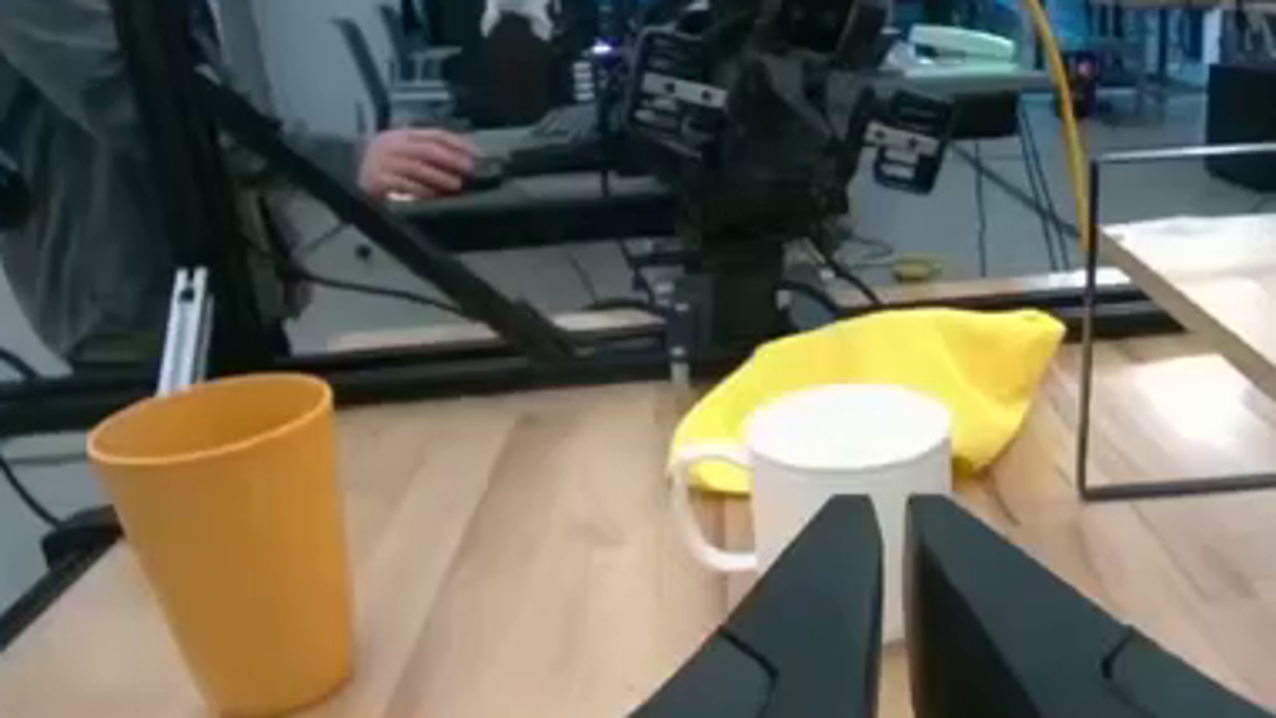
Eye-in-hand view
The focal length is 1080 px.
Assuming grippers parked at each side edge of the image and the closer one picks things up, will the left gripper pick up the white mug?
no
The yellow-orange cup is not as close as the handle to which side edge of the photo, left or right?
right
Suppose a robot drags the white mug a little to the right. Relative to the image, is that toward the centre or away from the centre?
away from the centre
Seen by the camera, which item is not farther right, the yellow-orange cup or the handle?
the yellow-orange cup
